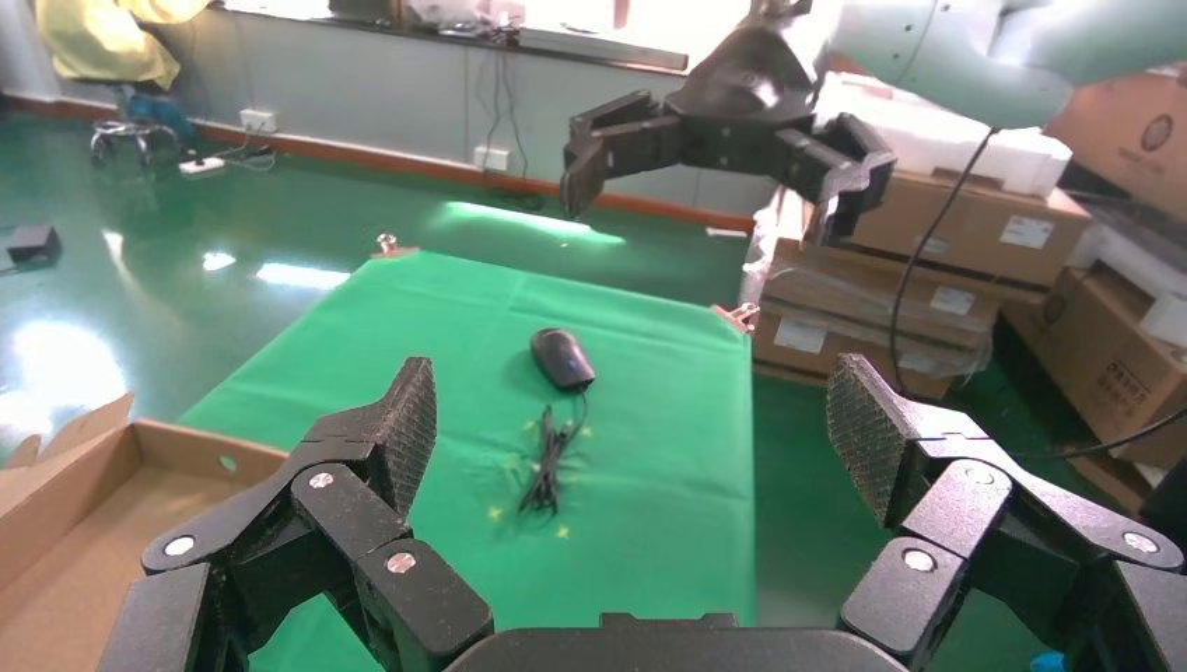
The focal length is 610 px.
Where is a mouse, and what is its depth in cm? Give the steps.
Position in the image: (557, 350)
Edges: (542, 369), (582, 349)
Apparent size = √((582 - 542)² + (369 - 349)²) = 45 px
Actual size ≈ 5.4 cm
Distance = focal length · actual size / apparent size = 610 · 5.4 / 45 = 73.2 cm
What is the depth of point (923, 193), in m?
1.620
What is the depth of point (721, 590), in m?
0.518
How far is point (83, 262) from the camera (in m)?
2.261
